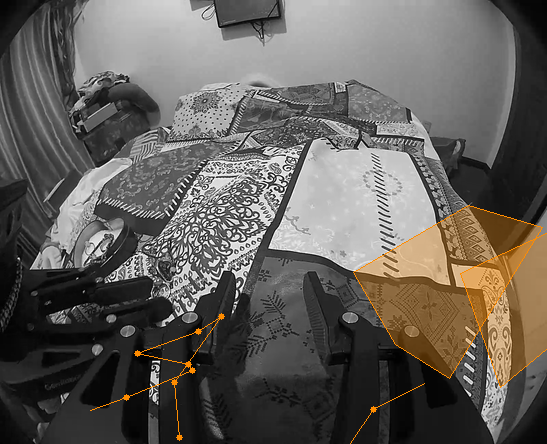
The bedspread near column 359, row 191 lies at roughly 22.3 centimetres from the camera.
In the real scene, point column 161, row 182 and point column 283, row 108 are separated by 44.2 centimetres, point to point.
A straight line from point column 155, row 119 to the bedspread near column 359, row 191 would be 188.0 centimetres long.
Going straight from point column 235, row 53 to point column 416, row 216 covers 146.0 centimetres.
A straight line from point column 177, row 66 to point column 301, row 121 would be 138.3 centimetres long.
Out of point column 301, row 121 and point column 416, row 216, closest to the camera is point column 416, row 216.
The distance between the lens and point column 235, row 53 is 103.5 centimetres.
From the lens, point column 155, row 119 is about 148.3 centimetres away.
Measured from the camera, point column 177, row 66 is 112.1 centimetres away.
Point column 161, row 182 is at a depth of 31.5 centimetres.
